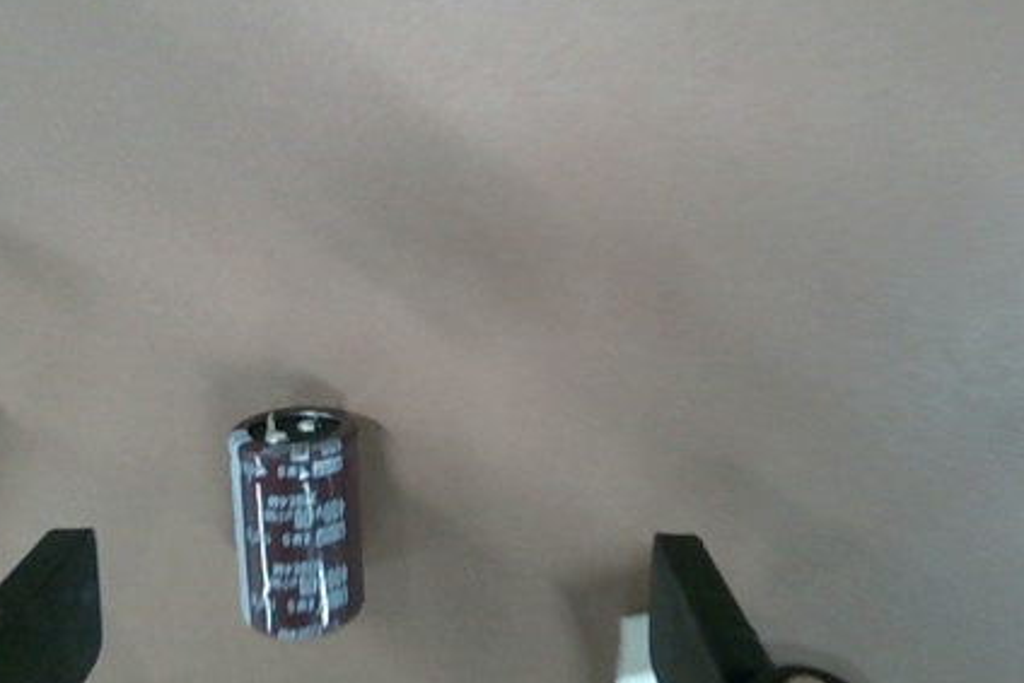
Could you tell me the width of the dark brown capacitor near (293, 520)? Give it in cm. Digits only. 3
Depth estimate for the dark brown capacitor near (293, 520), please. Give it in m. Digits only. 0.21
